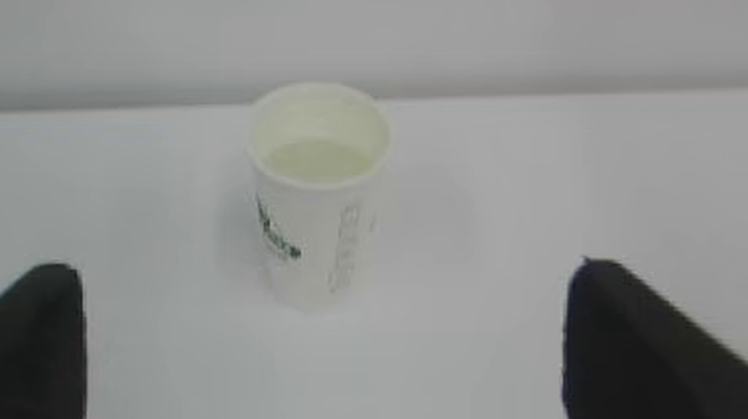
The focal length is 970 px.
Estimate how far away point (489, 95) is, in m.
0.780
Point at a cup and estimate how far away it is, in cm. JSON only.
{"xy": [317, 197], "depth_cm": 50.5}
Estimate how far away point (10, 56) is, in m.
0.725
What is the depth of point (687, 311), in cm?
58.2
